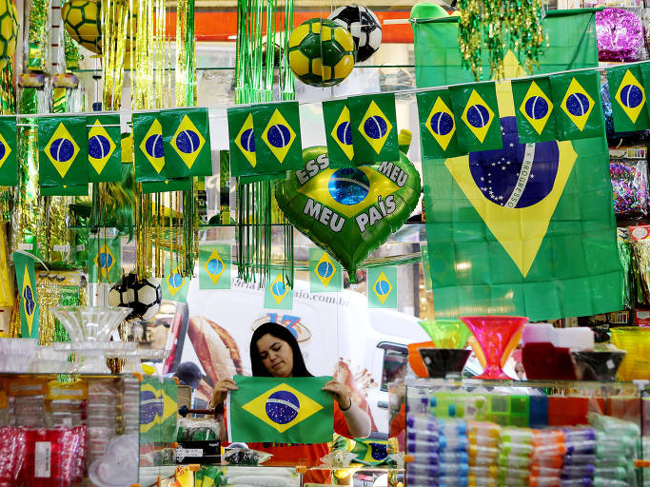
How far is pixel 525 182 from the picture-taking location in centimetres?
460

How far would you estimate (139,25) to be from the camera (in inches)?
156

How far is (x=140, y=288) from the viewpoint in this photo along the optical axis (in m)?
5.56

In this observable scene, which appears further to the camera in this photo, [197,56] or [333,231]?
[197,56]

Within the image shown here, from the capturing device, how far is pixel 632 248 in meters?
4.63

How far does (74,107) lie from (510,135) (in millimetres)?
2754

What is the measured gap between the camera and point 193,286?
7463mm

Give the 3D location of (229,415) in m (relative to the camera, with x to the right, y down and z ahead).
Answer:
(-0.44, 0.80, 3.56)

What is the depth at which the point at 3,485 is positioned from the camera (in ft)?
7.12

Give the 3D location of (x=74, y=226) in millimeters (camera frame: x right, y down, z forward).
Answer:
(-1619, -108, 4968)

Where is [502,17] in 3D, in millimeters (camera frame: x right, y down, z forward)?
(705, -896, 3036)

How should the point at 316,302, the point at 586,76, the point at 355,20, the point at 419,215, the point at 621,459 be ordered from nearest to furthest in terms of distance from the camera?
the point at 621,459 → the point at 586,76 → the point at 355,20 → the point at 419,215 → the point at 316,302

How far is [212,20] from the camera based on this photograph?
6.83 metres

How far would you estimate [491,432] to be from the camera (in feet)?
6.80

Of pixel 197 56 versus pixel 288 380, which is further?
pixel 197 56

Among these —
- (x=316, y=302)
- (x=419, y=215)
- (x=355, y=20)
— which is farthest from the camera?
(x=316, y=302)

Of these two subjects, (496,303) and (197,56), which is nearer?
(496,303)

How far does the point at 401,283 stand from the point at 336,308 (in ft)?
2.34

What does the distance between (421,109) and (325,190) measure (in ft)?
2.35

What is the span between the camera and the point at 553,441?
2.06 meters

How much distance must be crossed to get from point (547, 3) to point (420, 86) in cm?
140

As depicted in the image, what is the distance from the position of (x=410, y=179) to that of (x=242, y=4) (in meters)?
1.30

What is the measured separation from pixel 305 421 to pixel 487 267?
5.56 ft
